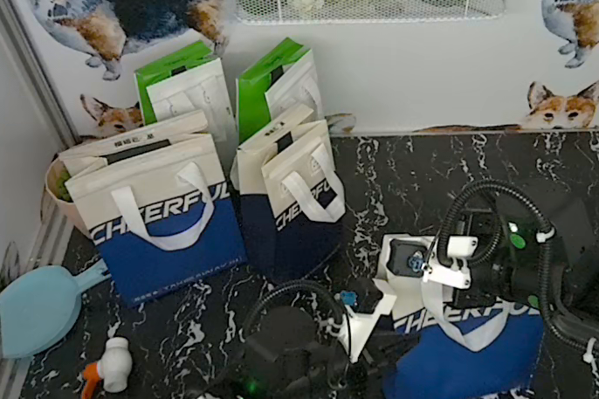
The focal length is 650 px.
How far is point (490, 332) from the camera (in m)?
0.813
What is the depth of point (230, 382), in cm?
70.8
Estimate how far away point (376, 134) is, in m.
1.247
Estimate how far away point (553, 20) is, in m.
1.100
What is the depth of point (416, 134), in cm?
127.2
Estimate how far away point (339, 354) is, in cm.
73.8
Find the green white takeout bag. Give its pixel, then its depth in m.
(188, 84), 0.966 m
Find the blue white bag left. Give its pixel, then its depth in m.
(155, 202), 0.904 m
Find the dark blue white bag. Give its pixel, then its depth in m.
(292, 210), 0.901 m
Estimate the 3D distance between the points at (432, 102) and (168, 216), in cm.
55.5
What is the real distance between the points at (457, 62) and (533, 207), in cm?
70.3
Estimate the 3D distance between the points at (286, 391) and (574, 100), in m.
0.818
